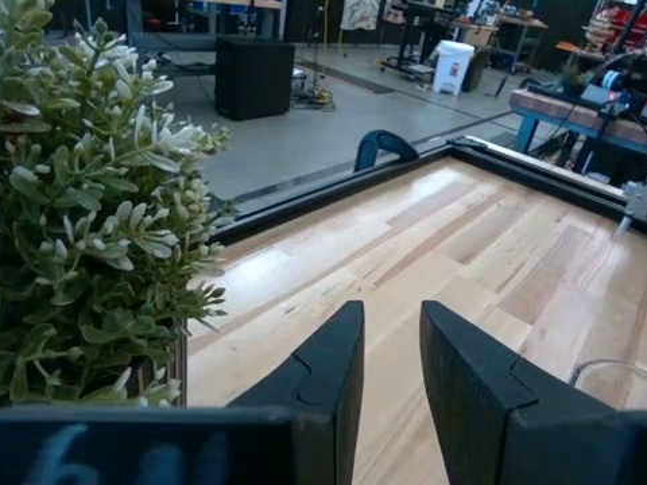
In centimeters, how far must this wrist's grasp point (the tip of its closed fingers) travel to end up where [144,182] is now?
8.6

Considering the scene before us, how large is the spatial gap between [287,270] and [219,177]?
89.89 inches

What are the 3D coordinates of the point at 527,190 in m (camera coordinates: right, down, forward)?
(0.341, -0.086, 0.702)

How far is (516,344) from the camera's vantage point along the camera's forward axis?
0.372 metres

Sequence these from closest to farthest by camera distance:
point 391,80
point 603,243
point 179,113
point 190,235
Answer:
point 190,235 < point 603,243 < point 179,113 < point 391,80

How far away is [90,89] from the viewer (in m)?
0.141

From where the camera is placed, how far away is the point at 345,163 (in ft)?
9.986

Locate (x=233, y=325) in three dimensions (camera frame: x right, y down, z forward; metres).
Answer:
(-0.070, 0.065, 0.350)

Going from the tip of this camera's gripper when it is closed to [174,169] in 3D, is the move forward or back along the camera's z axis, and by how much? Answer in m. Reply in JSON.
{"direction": "forward", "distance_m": 0.023}

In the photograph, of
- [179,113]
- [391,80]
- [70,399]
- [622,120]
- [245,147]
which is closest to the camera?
[70,399]

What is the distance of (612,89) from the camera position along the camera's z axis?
1434mm

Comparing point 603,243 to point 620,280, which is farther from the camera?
point 603,243

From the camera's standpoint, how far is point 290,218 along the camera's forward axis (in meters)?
0.504

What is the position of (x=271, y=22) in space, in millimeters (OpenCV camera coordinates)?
(-404, -1751, 3512)

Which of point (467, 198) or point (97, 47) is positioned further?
point (467, 198)

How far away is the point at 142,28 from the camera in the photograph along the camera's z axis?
3.021 meters

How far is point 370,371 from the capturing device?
1.070 feet

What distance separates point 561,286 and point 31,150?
1.601ft

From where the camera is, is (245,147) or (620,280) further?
(245,147)

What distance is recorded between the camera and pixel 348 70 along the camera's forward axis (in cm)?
540.5

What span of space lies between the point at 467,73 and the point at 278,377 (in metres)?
5.720

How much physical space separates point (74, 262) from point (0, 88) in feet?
0.173

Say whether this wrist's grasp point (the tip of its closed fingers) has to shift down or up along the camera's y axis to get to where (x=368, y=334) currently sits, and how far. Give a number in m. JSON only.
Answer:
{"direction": "down", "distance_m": 0.056}

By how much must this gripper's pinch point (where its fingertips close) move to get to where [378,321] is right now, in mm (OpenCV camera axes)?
(29, 48, 268)

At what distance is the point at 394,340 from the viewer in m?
0.358

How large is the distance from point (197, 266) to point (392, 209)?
448mm

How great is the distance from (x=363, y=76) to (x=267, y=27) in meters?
2.022
